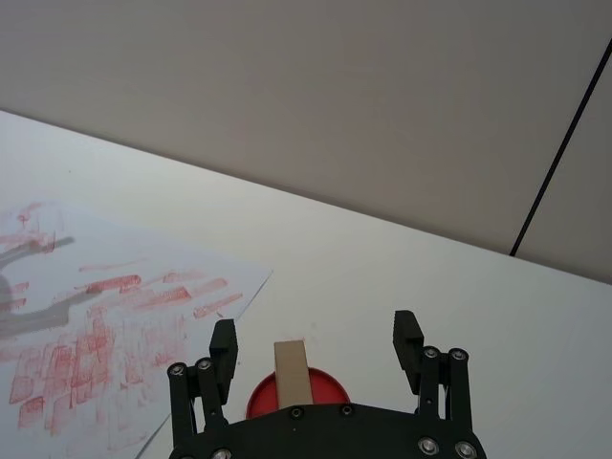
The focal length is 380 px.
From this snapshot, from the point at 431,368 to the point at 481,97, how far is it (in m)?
0.290

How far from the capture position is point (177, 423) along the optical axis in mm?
127

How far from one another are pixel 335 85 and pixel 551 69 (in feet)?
0.633

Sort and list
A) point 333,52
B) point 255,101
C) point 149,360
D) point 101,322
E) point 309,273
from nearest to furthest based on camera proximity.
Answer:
point 149,360 → point 101,322 → point 309,273 → point 333,52 → point 255,101

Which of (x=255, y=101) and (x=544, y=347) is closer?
(x=544, y=347)

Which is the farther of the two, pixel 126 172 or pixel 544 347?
pixel 126 172

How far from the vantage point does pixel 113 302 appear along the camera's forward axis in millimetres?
289

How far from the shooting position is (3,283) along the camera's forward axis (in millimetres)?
299

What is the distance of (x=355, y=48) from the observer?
364 mm

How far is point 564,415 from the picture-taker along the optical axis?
239 mm

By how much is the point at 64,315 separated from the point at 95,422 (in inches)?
3.84

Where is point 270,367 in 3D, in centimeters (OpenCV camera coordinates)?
(-2.5, 9.3, 25.3)

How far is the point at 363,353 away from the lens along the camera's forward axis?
26.7 cm

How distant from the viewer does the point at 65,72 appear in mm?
506

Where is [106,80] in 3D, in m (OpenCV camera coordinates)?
(-0.265, -0.196, 0.489)

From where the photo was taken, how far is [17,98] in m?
0.560

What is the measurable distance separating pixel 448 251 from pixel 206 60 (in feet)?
1.104

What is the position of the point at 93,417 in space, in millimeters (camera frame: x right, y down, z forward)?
(-126, 110, 218)

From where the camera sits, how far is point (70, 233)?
1.161 ft

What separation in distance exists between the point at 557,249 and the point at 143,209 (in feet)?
1.409

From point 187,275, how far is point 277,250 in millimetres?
84

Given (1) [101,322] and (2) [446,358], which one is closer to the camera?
(2) [446,358]

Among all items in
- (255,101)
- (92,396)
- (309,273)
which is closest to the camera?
(92,396)
